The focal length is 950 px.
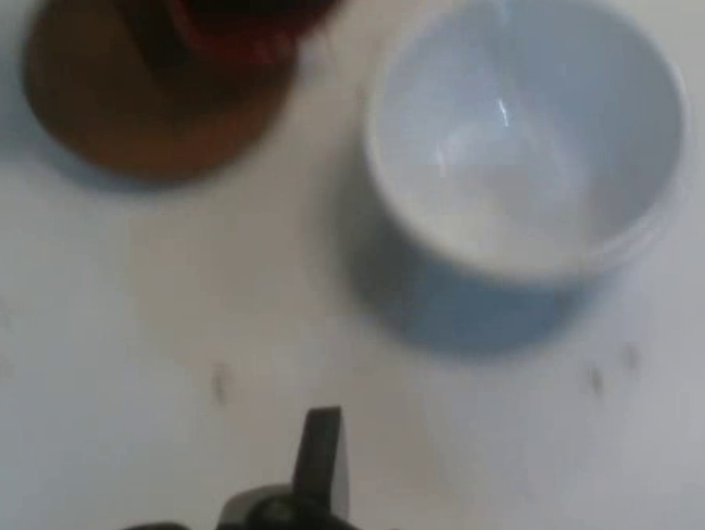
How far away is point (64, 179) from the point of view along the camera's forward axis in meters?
0.507

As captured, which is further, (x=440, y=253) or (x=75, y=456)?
(x=75, y=456)

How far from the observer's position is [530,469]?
434mm

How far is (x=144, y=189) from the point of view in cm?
50.1

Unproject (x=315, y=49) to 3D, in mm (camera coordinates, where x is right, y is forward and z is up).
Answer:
(-20, 525, 118)

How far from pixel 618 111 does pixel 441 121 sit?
8.5 cm

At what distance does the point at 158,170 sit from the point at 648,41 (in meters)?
0.246

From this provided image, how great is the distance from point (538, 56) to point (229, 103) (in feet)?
0.527

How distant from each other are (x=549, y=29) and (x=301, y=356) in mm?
195

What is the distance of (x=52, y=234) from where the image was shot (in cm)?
49.6

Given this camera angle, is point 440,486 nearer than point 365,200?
Yes

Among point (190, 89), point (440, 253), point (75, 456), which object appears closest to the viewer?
point (440, 253)

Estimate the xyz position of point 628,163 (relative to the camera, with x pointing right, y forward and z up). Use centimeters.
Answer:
(12.8, 44.3, 4.7)

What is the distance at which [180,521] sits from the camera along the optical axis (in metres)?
0.438

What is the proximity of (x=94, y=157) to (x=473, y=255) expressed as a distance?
211 millimetres

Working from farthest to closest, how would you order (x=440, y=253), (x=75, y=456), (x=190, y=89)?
(x=190, y=89) → (x=75, y=456) → (x=440, y=253)

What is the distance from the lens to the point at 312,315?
469mm

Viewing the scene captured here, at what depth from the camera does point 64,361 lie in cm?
47.1

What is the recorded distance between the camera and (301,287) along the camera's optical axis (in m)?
0.475

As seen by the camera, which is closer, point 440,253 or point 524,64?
point 440,253

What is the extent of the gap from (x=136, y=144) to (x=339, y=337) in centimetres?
14.7

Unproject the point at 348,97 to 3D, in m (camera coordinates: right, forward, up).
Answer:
(-0.002, 0.513, 0.090)

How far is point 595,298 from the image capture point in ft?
1.509
